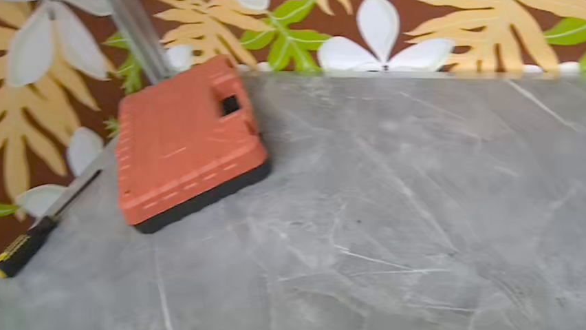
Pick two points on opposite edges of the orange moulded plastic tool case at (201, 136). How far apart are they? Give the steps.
Real span ≈ 19.0 cm
Edge pixels: (118, 174), (252, 113)
Span in pixels = √((252 - 118)² + (174 - 113)²) = 147 px
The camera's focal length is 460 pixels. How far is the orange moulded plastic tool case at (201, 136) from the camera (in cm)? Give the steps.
Depth = focal length · real span / span in pixels = 460 · 19.0 / 147 = 59.5 cm
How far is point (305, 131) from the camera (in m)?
0.66
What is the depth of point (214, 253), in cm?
55.0
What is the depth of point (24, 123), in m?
0.72
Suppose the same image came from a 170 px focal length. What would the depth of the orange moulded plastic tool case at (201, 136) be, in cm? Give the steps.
Depth = focal length · real span / span in pixels = 170 · 19.0 / 147 = 22.0 cm
